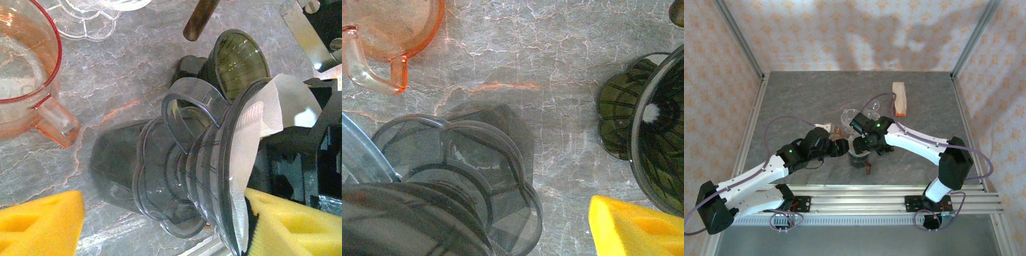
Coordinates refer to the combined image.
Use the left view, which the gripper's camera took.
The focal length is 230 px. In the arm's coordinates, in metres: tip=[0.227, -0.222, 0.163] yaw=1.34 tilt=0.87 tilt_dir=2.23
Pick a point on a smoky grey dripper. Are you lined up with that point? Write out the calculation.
Smoky grey dripper: pixel (192, 174)
Spot straight below the gripper: (61, 178)
Gap right in the picture ≈ 0.033 m
Gap up in the picture ≈ 0.009 m
Picture right, in the arm's axes = (cos(yaw), sin(yaw)) = (cos(1.34), sin(1.34)) = (0.229, 0.973)
Picture up, in the arm's axes = (-sin(yaw), cos(yaw)) = (-0.973, 0.229)
Move = gap right × picture right + gap up × picture up = 0.033 × (0.229, 0.973) + 0.009 × (-0.973, 0.229) = (-0.001, 0.034) m
Goal = tip + move = (0.227, -0.222) + (-0.001, 0.034) = (0.226, -0.188) m
Length of the move = √((-0.001)² + 0.034²) = 0.034 m
Lined up (within 0.02 m)? 0.034 ≥ 0.02, so no
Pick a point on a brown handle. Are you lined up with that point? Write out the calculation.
Brown handle: pixel (201, 16)
Spot straight below the gripper: (61, 178)
Gap right in the picture ≈ 0.130 m
Gap up in the picture ≈ 0.183 m
Picture right, in the arm's axes = (cos(yaw), sin(yaw)) = (cos(1.34), sin(1.34)) = (0.229, 0.973)
Picture up, in the arm's axes = (-sin(yaw), cos(yaw)) = (-0.973, 0.229)
Move = gap right × picture right + gap up × picture up = 0.130 × (0.229, 0.973) + 0.183 × (-0.973, 0.229) = (-0.148, 0.168) m
Goal = tip + move = (0.227, -0.222) + (-0.148, 0.168) = (0.079, -0.054) m
Length of the move = √((-0.148)² + 0.168²) = 0.224 m
Lined up (within 0.02 m)? 0.224 ≥ 0.02, so no
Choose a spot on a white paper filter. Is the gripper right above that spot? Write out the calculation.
White paper filter: pixel (274, 106)
Spot straight below the gripper: (61, 178)
Gap right in the picture ≈ 0.036 m
Gap up in the picture ≈ 0.037 m
Picture right, in the arm's axes = (cos(yaw), sin(yaw)) = (cos(1.34), sin(1.34)) = (0.229, 0.973)
Picture up, in the arm's axes = (-sin(yaw), cos(yaw)) = (-0.973, 0.229)
Move = gap right × picture right + gap up × picture up = 0.036 × (0.229, 0.973) + 0.037 × (-0.973, 0.229) = (-0.028, 0.044) m
Goal = tip + move = (0.227, -0.222) + (-0.028, 0.044) = (0.199, -0.178) m
Length of the move = √((-0.028)² + 0.044²) = 0.052 m
Lined up (within 0.02 m)? 0.052 ≥ 0.02, so no
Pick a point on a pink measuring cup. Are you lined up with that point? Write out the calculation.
Pink measuring cup: pixel (10, 63)
Spot straight below the gripper: (61, 178)
Gap right in the picture ≈ -0.051 m
Gap up in the picture ≈ 0.104 m
Picture right, in the arm's axes = (cos(yaw), sin(yaw)) = (cos(1.34), sin(1.34)) = (0.229, 0.973)
Picture up, in the arm's axes = (-sin(yaw), cos(yaw)) = (-0.973, 0.229)
Move = gap right × picture right + gap up × picture up = -0.051 × (0.229, 0.973) + 0.104 × (-0.973, 0.229) = (-0.113, -0.026) m
Goal = tip + move = (0.227, -0.222) + (-0.113, -0.026) = (0.114, -0.248) m
Length of the move = √((-0.113)² + (-0.026)²) = 0.116 m
Lined up (within 0.02 m)? 0.116 ≥ 0.02, so no
